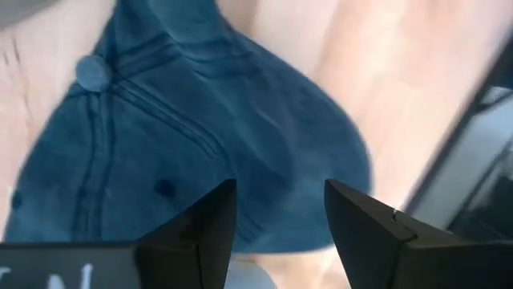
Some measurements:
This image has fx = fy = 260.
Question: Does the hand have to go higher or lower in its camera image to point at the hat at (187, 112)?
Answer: up

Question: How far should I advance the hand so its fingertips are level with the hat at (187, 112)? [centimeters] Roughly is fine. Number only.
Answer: 5

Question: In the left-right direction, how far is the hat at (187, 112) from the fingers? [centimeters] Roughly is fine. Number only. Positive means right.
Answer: -5

